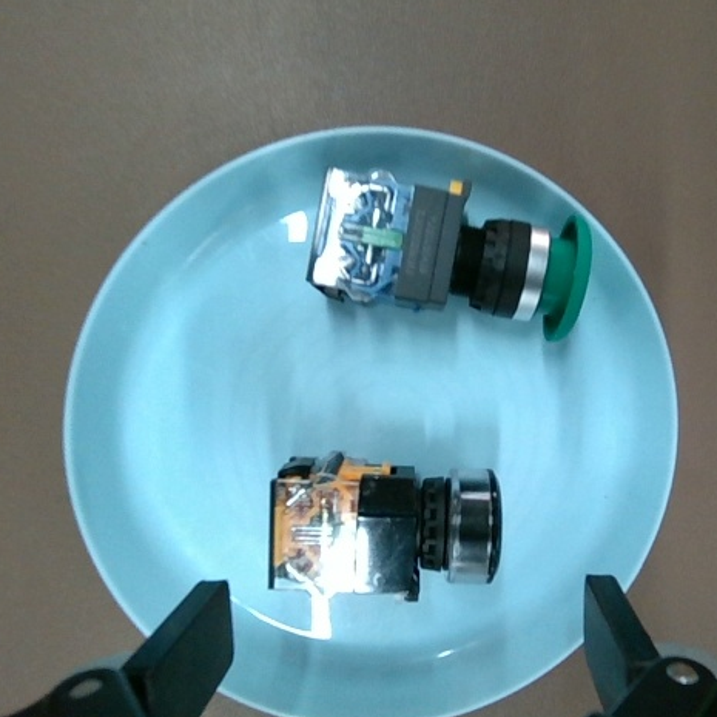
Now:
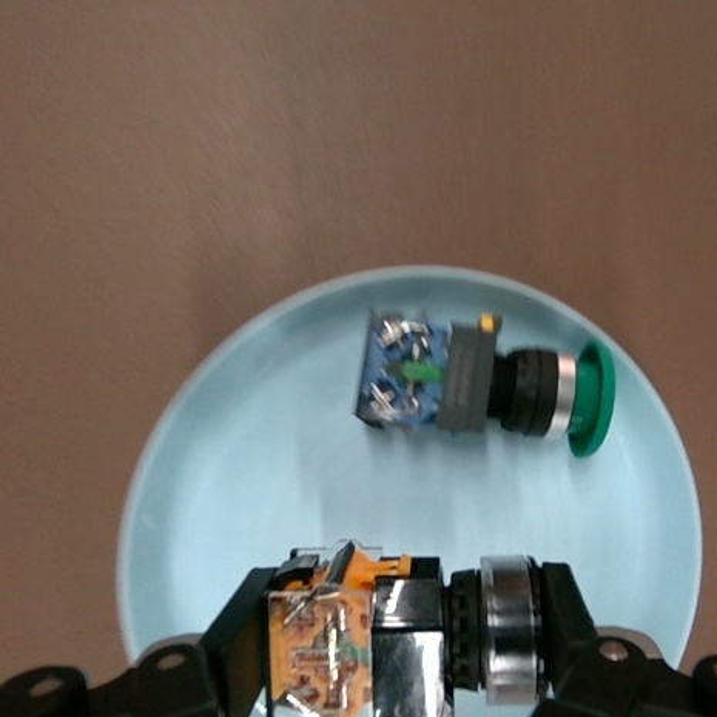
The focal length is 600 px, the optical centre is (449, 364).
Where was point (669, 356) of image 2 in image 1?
[660, 243]
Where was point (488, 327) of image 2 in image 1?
[456, 192]
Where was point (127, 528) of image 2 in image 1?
[69, 389]
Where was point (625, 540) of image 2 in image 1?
[598, 434]
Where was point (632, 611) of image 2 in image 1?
[603, 509]
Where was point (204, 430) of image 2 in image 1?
[154, 296]
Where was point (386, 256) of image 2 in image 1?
[354, 118]
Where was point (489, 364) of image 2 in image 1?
[454, 232]
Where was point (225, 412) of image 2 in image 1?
[177, 278]
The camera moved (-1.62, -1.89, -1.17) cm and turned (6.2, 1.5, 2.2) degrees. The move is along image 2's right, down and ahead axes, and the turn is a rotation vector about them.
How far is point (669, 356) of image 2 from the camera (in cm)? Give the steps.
Match in image 1: (660, 243)
Lens distortion: small
Corrected for the turn = (660, 243) rotated by (-6.2, -1.5, -2.2) degrees = (636, 303)
Parallax in y = 303 - 356 = -53 px
Pixels from centre = 303 - 364 = -61 px
Depth = (focal length · move down - pixels from centre · move ahead) / parallax = (600 · (-1.89) - (-61) · (-1.17)) / (-53) = (-1134 - 71.37) / (-53) = -1205.37 / (-53) = 22.7 cm
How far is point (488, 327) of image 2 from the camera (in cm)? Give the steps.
Match in image 1: (456, 192)
Lens distortion: small
Corrected for the turn = (456, 192) rotated by (-6.2, -1.5, -2.2) degrees = (435, 261)
Parallax in y = 261 - 327 = -66 px
Pixels from centre = 261 - 364 = -103 px
Depth = (focal length · move down - pixels from centre · move ahead) / parallax = (600 · (-1.89) - (-103) · (-1.17)) / (-66) = (-1134 - 120.51) / (-66) = -1254.51 / (-66) = 19.0 cm
